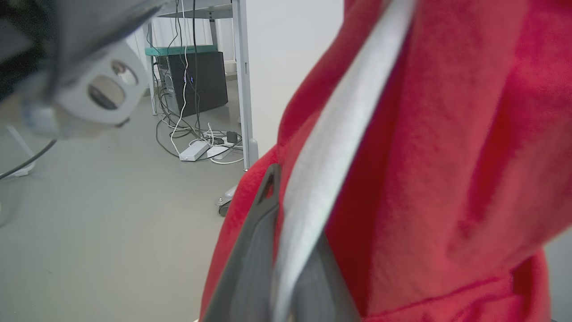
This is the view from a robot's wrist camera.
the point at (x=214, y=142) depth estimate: 1.32 metres
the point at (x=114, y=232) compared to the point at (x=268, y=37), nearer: The point at (x=268, y=37)
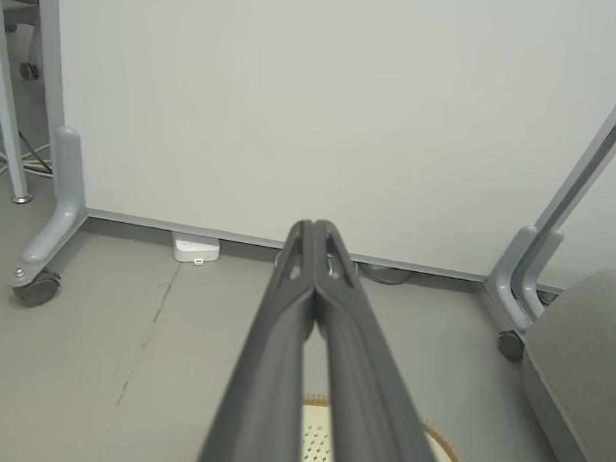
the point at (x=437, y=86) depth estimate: 0.61 metres
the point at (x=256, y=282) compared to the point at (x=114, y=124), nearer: The point at (x=114, y=124)
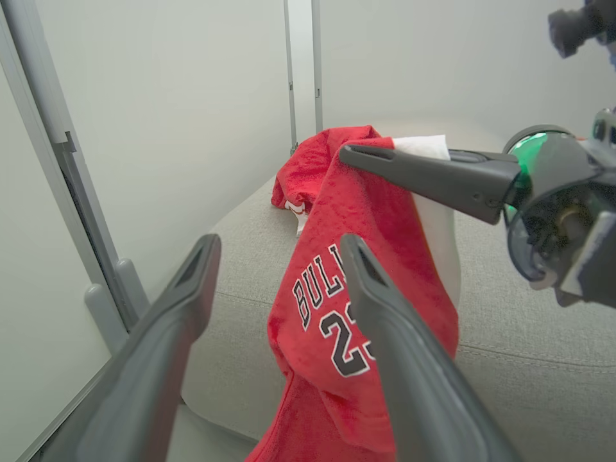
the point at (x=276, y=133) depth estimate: 1.29 metres
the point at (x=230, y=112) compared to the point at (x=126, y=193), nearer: The point at (x=126, y=193)
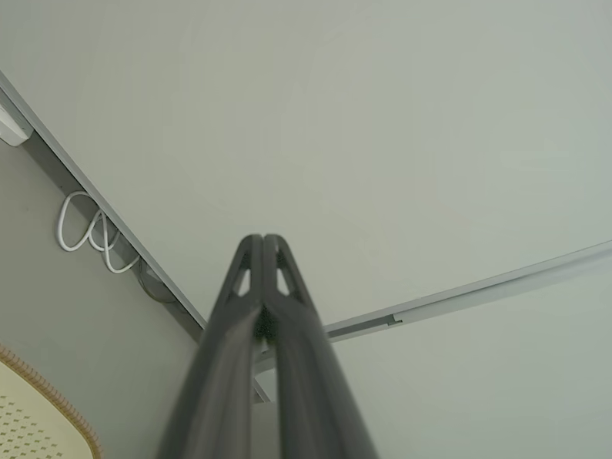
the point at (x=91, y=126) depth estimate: 0.62 metres
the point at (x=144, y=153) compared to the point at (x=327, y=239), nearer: The point at (x=144, y=153)
